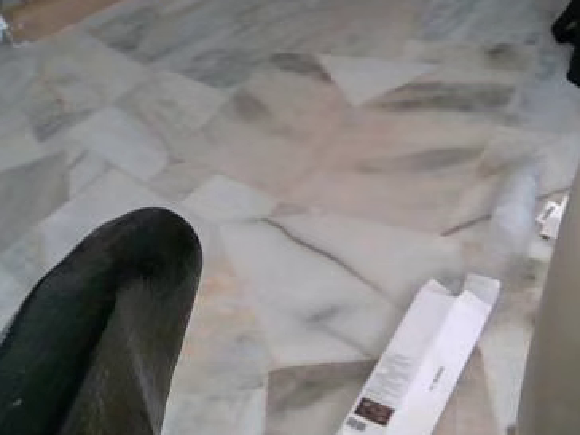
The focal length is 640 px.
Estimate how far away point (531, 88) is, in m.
1.287
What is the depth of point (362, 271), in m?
1.052
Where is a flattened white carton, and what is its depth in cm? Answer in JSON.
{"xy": [421, 373], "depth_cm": 86.3}
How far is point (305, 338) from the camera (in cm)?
98.6
